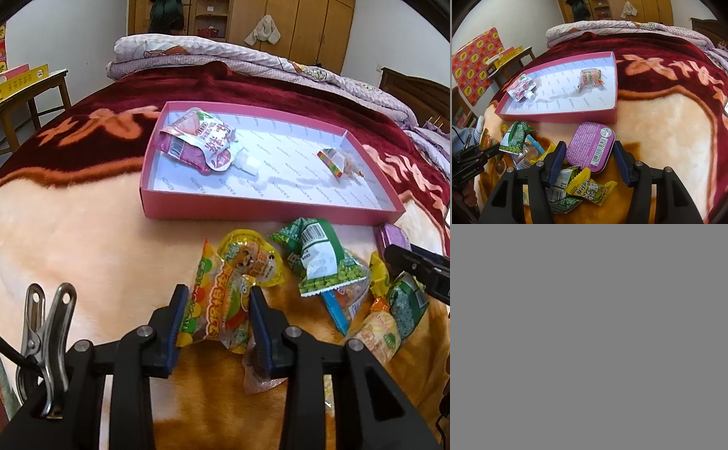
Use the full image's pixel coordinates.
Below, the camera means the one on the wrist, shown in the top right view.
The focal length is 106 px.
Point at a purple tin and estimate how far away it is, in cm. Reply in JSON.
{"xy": [590, 146], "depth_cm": 11.2}
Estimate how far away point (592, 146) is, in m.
0.11
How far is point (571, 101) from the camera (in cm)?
18.1
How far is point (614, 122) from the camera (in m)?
0.14
